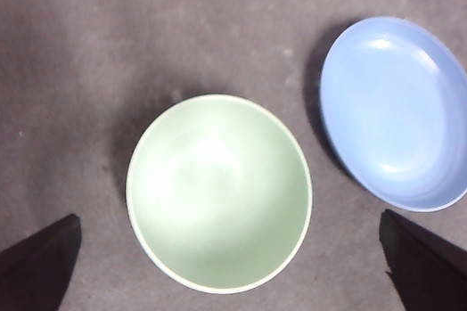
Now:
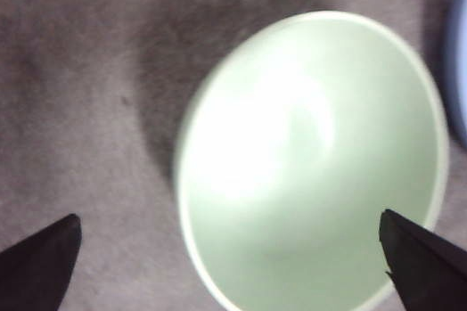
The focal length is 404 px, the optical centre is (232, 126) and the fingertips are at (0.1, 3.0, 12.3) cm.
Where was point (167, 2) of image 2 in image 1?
[128, 109]
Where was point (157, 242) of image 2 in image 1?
[130, 261]
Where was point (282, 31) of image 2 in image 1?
[186, 108]
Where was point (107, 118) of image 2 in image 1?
[93, 179]
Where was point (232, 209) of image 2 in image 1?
[176, 227]
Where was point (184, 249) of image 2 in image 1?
[147, 258]
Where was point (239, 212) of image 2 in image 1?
[181, 228]
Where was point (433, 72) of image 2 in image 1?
[319, 134]
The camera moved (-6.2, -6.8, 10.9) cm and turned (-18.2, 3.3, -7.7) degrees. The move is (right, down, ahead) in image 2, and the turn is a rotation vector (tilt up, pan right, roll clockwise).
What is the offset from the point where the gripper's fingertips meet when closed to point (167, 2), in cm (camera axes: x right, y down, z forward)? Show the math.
Match in image 1: (128, 109)
Lens distortion: small
With the camera's turn undone = (128, 109) rotated by (18.2, -3.3, 7.7) degrees = (107, -44)
Parallax in x = 107 - 167 = -60 px
Pixels from centre = 107 - 232 = -125 px
Depth = (focal length × move right - pixels from centre × move ahead) / parallax = (404 × (-6.2) - (-125) × 10.9) / (-60) = (-2504.8 - (-1362.5)) / (-60) = -1142.3 / (-60) = 19.0 cm
Right of the camera = (x - centre x) × depth / focal length = (167 - 232) × 19.0 / 404 = -3.1 cm
Down from the camera = (y - centre y) × depth / focal length = (2 - 126) × 19.0 / 404 = -5.8 cm
Offset = (right, down, depth) - fingertips = (-3.1, -5.8, 19.0) - (0.1, 3.0, 12.3) = (-3.2, -8.8, 6.7) cm
If I closed now, would that point be between the fingertips? no
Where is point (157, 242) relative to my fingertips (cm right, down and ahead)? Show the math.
Match in image 1: (130, 261)
Lens distortion: small
With the camera's turn undone = (130, 261) rotated by (18.2, -3.3, 7.7) degrees = (102, 114)
Parallax in y = 114 - 242 = -128 px
Pixels from centre = 114 - 126 = -12 px
Depth = (focal length × move down - pixels from centre × move ahead) / parallax = (404 × (-6.8) - (-12) × 10.9) / (-128) = (-2747.2 - (-130.8)) / (-128) = -2616.4 / (-128) = 20.4 cm
Right of the camera = (x - centre x) × depth / focal length = (157 - 232) × 20.4 / 404 = -3.8 cm
Down from the camera = (y - centre y) × depth / focal length = (242 - 126) × 20.4 / 404 = 5.9 cm
Offset = (right, down, depth) - fingertips = (-3.8, 5.9, 20.4) - (0.1, 3.0, 12.3) = (-3.9, 2.9, 8.1) cm
If I closed now, would that point be between the fingertips? no
